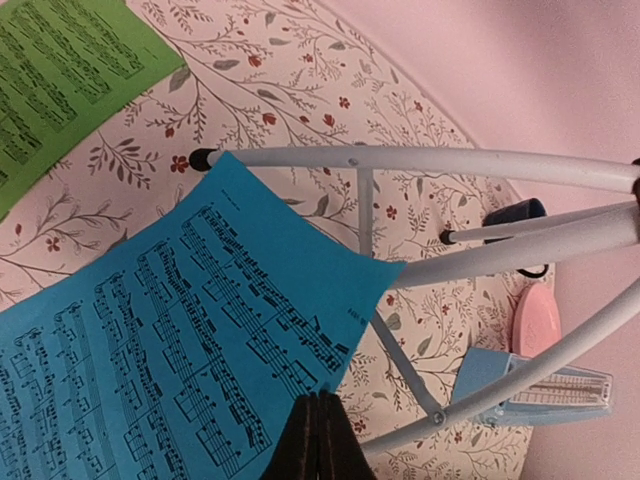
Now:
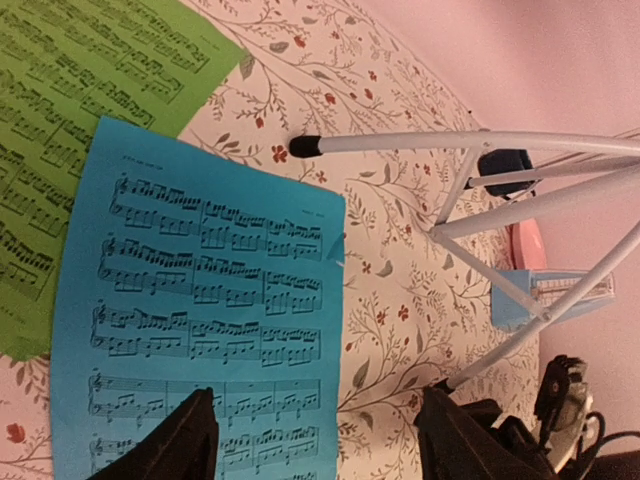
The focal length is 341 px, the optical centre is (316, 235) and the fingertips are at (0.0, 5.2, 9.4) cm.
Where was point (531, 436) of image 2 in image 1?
out of view
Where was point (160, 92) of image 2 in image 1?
[89, 94]
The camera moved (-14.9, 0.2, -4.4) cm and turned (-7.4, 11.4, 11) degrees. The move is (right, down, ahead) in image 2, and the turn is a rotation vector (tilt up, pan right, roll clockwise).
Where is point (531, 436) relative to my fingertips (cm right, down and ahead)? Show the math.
Match in image 1: out of view, so can't triangulate
Depth by eye ≈ 21.5 cm
Right of the camera ≈ 18.2 cm
Down from the camera ≈ 17.0 cm
Offset = (right, down, depth) - fingertips = (18.2, 17.0, 21.5) - (0.0, 5.2, 9.4) = (18.2, 11.8, 12.1) cm
Would closing now pinch that exact spot? no
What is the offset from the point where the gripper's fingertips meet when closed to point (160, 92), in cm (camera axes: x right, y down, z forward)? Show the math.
Match in image 1: (89, 94)
Lens distortion: too large to triangulate
Depth by eye ≈ 21.7 cm
Right of the camera ≈ -11.4 cm
Down from the camera ≈ -10.5 cm
Offset = (right, down, depth) - fingertips = (-11.4, -10.5, 21.7) - (0.0, 5.2, 9.4) = (-11.4, -15.7, 12.3) cm
Would closing now pinch that exact spot? no
